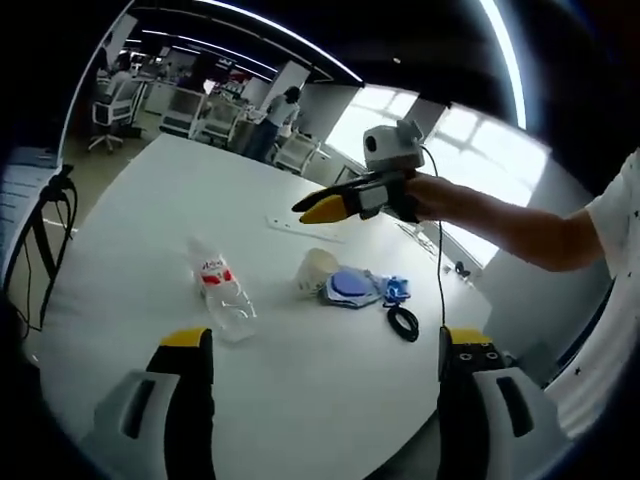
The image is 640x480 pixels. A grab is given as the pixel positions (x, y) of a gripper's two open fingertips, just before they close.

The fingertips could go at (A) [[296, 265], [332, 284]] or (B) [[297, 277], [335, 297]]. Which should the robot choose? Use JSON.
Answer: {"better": "A", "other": "slips"}

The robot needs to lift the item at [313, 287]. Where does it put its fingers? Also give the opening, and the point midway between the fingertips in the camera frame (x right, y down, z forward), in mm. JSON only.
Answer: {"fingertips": [[298, 257], [334, 283]], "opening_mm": 85, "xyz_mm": [-19, 63, 400]}

